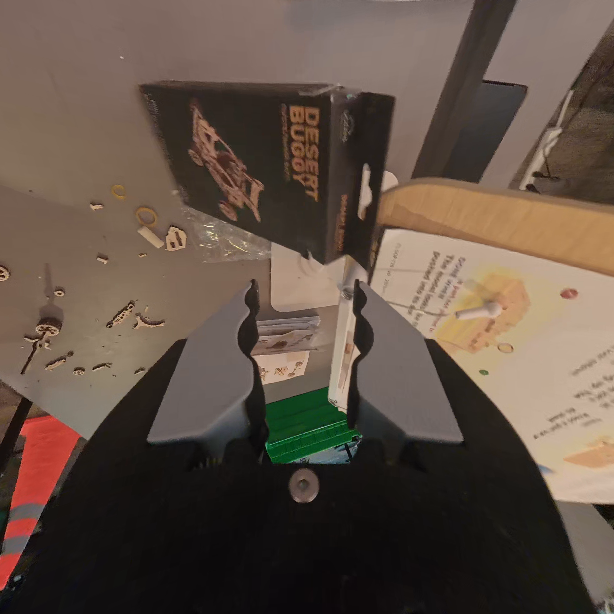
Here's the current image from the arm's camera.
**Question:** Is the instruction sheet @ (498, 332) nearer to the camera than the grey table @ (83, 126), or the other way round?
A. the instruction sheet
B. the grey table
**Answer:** A

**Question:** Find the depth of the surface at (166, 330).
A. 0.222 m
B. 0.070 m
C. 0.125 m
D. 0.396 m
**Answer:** D

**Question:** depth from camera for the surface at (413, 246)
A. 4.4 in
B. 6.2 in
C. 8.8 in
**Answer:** B

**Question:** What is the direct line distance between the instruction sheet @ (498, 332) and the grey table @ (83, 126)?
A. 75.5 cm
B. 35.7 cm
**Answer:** B

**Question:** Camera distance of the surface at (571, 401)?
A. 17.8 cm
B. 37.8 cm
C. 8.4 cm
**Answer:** A

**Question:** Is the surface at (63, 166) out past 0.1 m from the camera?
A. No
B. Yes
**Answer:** B

